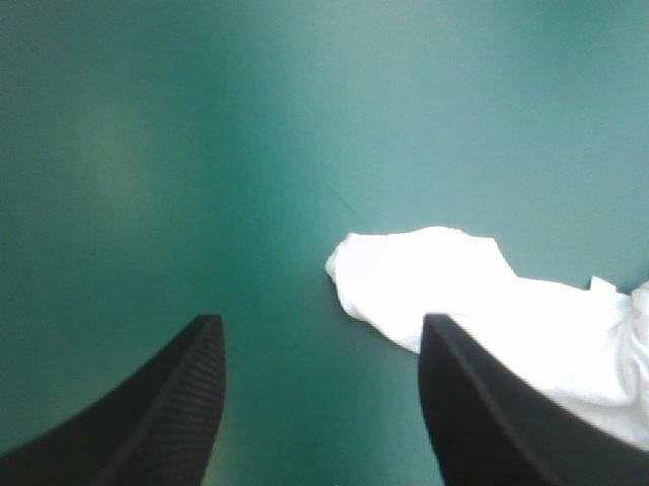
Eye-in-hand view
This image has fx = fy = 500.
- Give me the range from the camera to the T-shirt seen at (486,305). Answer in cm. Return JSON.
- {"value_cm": 31.3}
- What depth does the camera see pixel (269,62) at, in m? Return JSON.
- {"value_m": 0.374}
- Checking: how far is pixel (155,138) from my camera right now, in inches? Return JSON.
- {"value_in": 14.4}
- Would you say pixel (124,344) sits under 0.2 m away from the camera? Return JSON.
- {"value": false}
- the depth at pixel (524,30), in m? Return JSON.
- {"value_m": 0.363}
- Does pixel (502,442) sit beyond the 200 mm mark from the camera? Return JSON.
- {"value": false}
